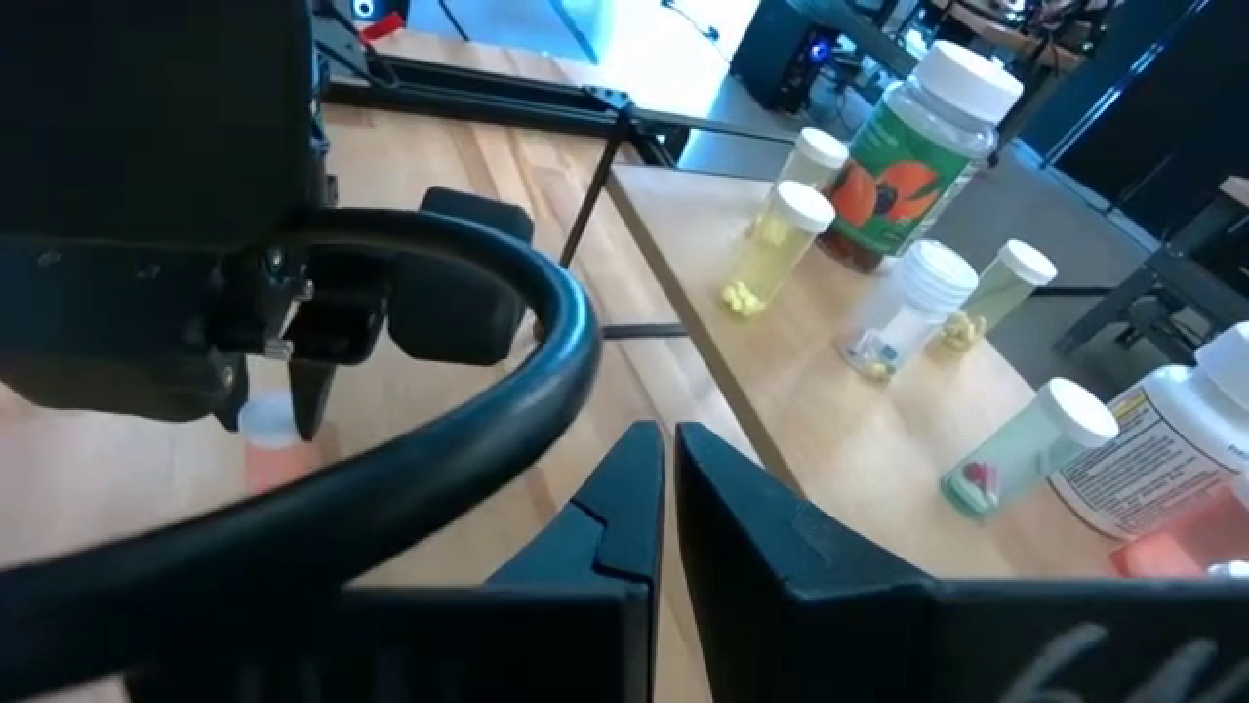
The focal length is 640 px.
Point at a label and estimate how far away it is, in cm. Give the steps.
Location: (1134, 481)
Edge pixels: (1096, 528), (1178, 434)
Apparent span = sqrt((1178 - 1096)^2 + (528 - 434)^2) = 125 px
Physical span: about 5.4 cm
Depth = focal length * physical span / apparent span = 640 * 5.4 / 125 = 27.6 cm
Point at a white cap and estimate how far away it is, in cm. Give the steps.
Location: (957, 75)
Edge pixels: (925, 57), (1012, 106)
Apparent span = sqrt((1012 - 925)^2 + (106 - 57)^2) = 100 px
Physical span: about 4.9 cm
Depth = focal length * physical span / apparent span = 640 * 4.9 / 100 = 31.4 cm
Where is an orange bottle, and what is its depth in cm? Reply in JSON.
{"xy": [1199, 543], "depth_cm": 24.0}
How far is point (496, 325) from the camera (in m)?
0.198
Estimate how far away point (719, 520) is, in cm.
7.8
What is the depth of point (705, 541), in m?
0.085
